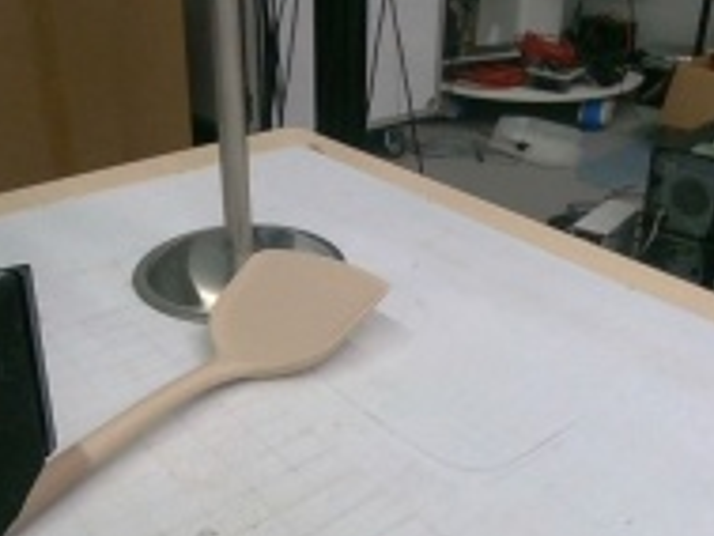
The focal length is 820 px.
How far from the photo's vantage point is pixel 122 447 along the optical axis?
1.354ft

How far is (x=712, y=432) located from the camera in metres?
0.424

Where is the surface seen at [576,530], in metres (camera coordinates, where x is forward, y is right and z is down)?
(0.362, 0.096, 0.115)

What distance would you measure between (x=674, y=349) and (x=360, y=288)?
19.3cm

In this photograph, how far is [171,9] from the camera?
209.5 cm

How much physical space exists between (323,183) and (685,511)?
1.517 feet

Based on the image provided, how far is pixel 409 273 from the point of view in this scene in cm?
59.1

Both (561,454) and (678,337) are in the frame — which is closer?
(561,454)

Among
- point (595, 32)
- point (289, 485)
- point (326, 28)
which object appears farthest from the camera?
point (595, 32)

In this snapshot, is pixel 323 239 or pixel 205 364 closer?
pixel 205 364

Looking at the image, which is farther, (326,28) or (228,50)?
(326,28)

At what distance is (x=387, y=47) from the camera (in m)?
2.751

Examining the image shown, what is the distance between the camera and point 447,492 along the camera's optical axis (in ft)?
1.263

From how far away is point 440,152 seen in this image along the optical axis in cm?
304.8

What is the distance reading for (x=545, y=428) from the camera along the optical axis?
42.8 cm

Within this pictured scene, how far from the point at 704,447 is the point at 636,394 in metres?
0.051

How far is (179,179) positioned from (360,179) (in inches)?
6.73

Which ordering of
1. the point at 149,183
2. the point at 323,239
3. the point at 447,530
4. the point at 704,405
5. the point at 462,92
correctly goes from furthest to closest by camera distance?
the point at 462,92
the point at 149,183
the point at 323,239
the point at 704,405
the point at 447,530

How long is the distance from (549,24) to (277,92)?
201.4 cm

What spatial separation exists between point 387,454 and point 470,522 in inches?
2.33

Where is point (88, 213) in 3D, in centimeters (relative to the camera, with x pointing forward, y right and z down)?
(69.8, -22.9, -4.7)

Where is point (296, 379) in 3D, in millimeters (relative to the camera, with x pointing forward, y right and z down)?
(469, -35, 63)

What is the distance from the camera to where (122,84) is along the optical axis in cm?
210.8
